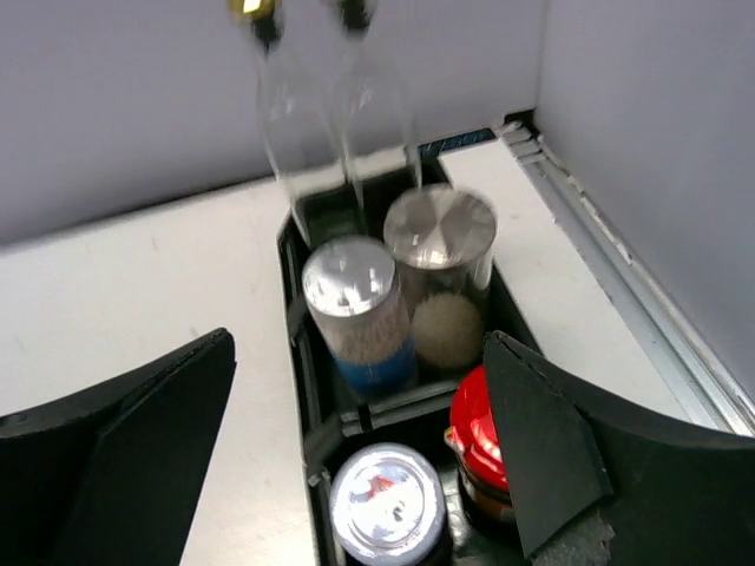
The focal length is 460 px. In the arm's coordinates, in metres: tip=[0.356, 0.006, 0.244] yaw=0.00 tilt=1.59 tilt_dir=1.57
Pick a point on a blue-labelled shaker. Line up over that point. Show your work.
Blue-labelled shaker: pixel (354, 309)
Spot straight below the gripper: (411, 473)
Gap right in the picture: about -0.023 m
Gap up in the picture: about 0.078 m
Picture right, in the arm's axes = (cos(yaw), sin(yaw)) = (cos(0.00), sin(0.00)) = (1.000, 0.000)
Picture up, in the arm's axes = (-sin(yaw), cos(yaw)) = (0.000, 1.000)
Move = gap right * picture right + gap up * picture up = -0.023 * (1.000, 0.000) + 0.078 * (0.000, 1.000) = (-0.023, 0.078) m
Target = tip + move = (0.356, 0.006) + (-0.023, 0.078) = (0.333, 0.084) m
Length of the move = sqrt((-0.023)^2 + 0.078^2) = 0.081 m
Already lined up (within 0.02 m)? 0.081 >= 0.02, so no
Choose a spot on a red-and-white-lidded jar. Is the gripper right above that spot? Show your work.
Red-and-white-lidded jar: pixel (387, 501)
Spot straight below the gripper: (411, 473)
Gap right in the picture: about -0.013 m
Gap up in the picture: about -0.013 m
Picture right, in the arm's axes = (cos(yaw), sin(yaw)) = (cos(0.00), sin(0.00)) = (1.000, 0.000)
Picture up, in the arm's axes = (-sin(yaw), cos(yaw)) = (0.000, 1.000)
Move = gap right * picture right + gap up * picture up = -0.013 * (1.000, 0.000) + (-0.013) * (0.000, 1.000) = (-0.013, -0.013) m
Target = tip + move = (0.356, 0.006) + (-0.013, -0.013) = (0.343, -0.007) m
Length of the move = sqrt((-0.013)^2 + (-0.013)^2) = 0.018 m
Lined up (within 0.02 m)? 0.018 < 0.02, so yes
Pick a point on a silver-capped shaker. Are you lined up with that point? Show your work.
Silver-capped shaker: pixel (442, 271)
Spot straight below the gripper: (411, 473)
Gap right in the picture: about 0.028 m
Gap up in the picture: about 0.100 m
Picture right, in the arm's axes = (cos(yaw), sin(yaw)) = (cos(0.00), sin(0.00)) = (1.000, 0.000)
Picture up, in the arm's axes = (-sin(yaw), cos(yaw)) = (0.000, 1.000)
Move = gap right * picture right + gap up * picture up = 0.028 * (1.000, 0.000) + 0.100 * (0.000, 1.000) = (0.028, 0.100) m
Target = tip + move = (0.356, 0.006) + (0.028, 0.100) = (0.384, 0.106) m
Length of the move = sqrt(0.028^2 + 0.100^2) = 0.104 m
Lined up (within 0.02 m)? 0.104 >= 0.02, so no
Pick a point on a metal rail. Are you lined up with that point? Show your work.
Metal rail: pixel (614, 260)
Spot straight below the gripper: (411, 473)
Gap right in the picture: about 0.196 m
Gap up in the picture: about 0.238 m
Picture right, in the arm's axes = (cos(yaw), sin(yaw)) = (cos(0.00), sin(0.00)) = (1.000, 0.000)
Picture up, in the arm's axes = (-sin(yaw), cos(yaw)) = (0.000, 1.000)
Move = gap right * picture right + gap up * picture up = 0.196 * (1.000, 0.000) + 0.238 * (0.000, 1.000) = (0.196, 0.238) m
Target = tip + move = (0.356, 0.006) + (0.196, 0.238) = (0.552, 0.244) m
Length of the move = sqrt(0.196^2 + 0.238^2) = 0.308 m
Lined up (within 0.02 m)? 0.308 >= 0.02, so no
